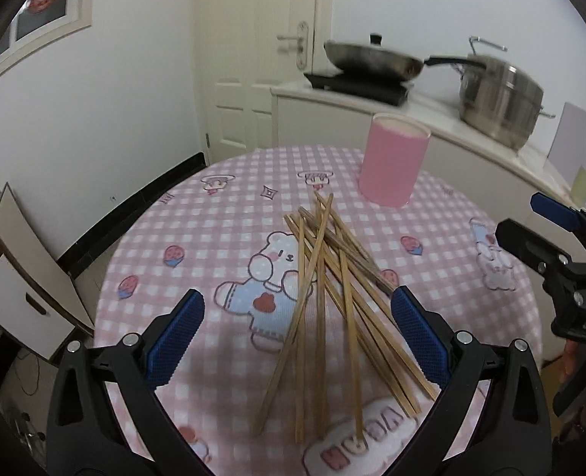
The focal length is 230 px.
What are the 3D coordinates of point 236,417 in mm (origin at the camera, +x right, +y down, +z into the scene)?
(-43, 136, 135)

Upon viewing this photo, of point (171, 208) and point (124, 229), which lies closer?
point (171, 208)

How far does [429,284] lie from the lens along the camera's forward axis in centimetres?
21.8

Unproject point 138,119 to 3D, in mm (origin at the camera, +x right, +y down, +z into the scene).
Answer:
(-971, -717, 1084)

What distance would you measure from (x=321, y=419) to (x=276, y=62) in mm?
1293

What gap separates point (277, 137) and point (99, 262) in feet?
4.20

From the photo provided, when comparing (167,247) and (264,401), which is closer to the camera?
(264,401)

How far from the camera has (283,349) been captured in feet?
0.58

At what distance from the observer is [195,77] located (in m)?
1.23

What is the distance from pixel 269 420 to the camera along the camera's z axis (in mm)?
135

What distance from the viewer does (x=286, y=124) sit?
1.990ft

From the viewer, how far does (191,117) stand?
1434mm

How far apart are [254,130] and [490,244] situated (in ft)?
4.42

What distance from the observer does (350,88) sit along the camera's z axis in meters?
0.49

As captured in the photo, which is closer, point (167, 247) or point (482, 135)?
point (167, 247)

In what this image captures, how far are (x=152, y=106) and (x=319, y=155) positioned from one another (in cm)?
137.2

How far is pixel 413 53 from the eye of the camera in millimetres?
609

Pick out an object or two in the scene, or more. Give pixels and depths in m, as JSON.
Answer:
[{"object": "chopsticks", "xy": [321, 294], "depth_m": 0.212}, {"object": "counter", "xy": [334, 119], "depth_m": 0.526}]
